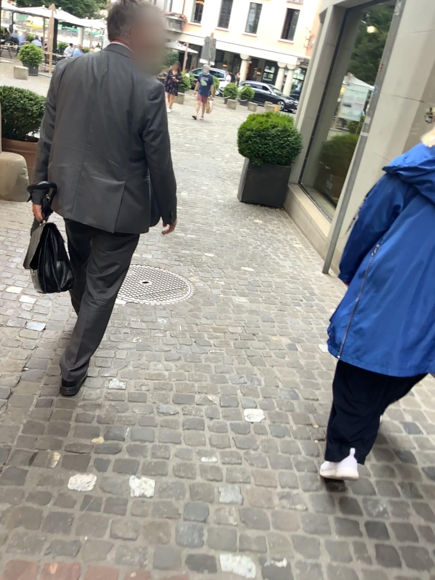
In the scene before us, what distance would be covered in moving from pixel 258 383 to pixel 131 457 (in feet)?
2.78

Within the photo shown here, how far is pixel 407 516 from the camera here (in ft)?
5.94

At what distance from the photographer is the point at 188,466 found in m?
1.87

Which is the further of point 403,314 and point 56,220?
point 56,220

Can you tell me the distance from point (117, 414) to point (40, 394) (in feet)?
1.19

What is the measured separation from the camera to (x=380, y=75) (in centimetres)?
392

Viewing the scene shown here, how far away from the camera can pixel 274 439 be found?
2096mm

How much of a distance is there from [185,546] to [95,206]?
1.30 m

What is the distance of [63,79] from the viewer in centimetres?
188

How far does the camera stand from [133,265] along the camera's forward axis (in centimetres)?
382

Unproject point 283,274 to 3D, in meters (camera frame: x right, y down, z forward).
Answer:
(0.57, -0.08, 4.15)

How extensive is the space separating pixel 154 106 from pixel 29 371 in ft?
4.41

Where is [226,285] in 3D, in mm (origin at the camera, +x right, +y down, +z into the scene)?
(76, 14, 3705)

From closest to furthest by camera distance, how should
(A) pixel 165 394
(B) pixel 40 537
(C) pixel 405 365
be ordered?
1. (B) pixel 40 537
2. (C) pixel 405 365
3. (A) pixel 165 394

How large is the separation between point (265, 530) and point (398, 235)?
1.10 meters

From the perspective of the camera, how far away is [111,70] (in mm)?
1853

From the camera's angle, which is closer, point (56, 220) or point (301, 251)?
point (56, 220)

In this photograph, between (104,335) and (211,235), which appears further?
(211,235)

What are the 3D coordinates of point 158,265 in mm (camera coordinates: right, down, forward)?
(-473, -151, 3908)

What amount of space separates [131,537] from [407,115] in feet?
10.8

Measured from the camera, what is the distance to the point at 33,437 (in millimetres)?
1891

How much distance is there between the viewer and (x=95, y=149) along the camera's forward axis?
1.91 meters

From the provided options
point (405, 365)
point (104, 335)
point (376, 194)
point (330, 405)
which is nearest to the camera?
point (405, 365)
